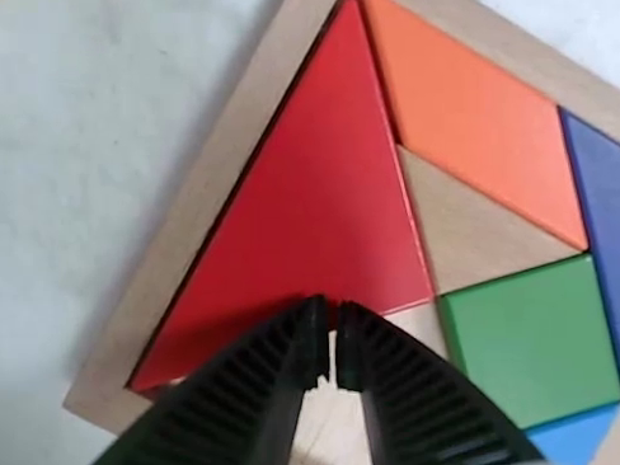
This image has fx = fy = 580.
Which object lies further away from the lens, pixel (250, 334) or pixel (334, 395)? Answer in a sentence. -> Of the two, pixel (250, 334) and pixel (334, 395), the farther is pixel (334, 395).
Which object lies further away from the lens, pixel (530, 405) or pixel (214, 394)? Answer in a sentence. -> Of the two, pixel (530, 405) and pixel (214, 394), the farther is pixel (530, 405).
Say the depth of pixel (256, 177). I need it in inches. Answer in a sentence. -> The distance from the camera to pixel (256, 177) is 4.9 inches.
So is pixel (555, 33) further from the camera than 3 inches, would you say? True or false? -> true
